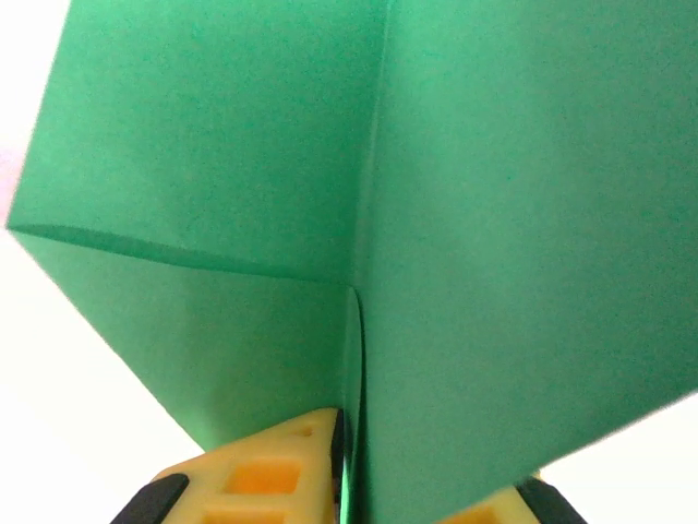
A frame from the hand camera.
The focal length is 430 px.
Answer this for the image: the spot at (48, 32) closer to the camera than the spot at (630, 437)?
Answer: Yes.
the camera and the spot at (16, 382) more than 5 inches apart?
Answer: No.
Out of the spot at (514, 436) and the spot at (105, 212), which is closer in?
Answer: Looking at the spot at (514, 436) and the spot at (105, 212), what sits nearer the lens is the spot at (514, 436).
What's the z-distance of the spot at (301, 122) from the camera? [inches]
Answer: The spot at (301, 122) has a depth from the camera of 2.6 inches.
